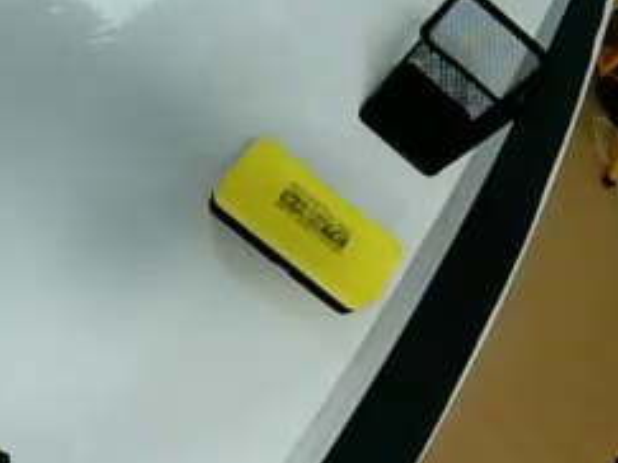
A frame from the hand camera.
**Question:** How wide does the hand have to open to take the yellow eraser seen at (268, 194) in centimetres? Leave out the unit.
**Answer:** 5.2

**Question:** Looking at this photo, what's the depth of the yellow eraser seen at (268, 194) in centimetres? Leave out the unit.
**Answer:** 29.9

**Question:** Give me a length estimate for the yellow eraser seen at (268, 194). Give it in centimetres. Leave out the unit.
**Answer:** 10.9

